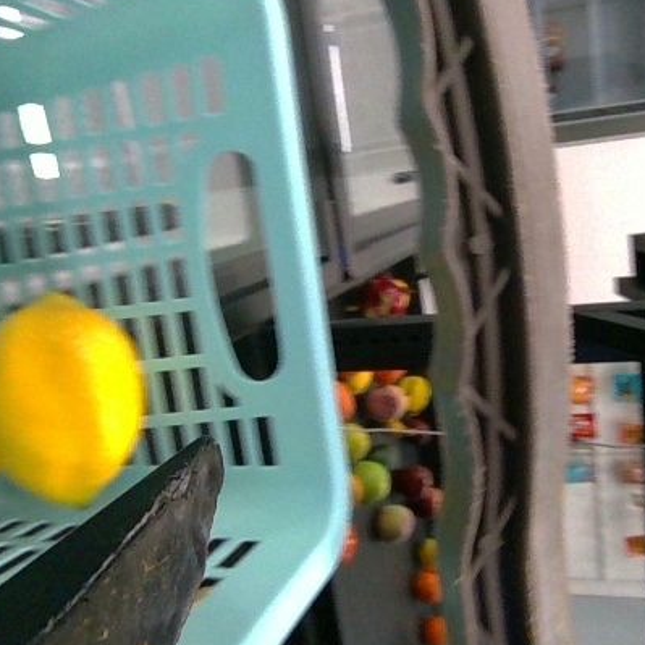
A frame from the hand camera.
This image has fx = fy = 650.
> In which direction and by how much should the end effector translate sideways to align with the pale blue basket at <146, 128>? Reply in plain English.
Estimate: 14.2 centimeters to the left.
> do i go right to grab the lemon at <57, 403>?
no
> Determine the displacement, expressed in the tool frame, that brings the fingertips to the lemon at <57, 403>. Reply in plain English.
Move the gripper 16.6 centimeters to the left, 9.8 centimeters down and 14.8 centimeters forward.
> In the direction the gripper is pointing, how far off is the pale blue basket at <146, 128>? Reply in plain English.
Looks like 24.3 centimeters.
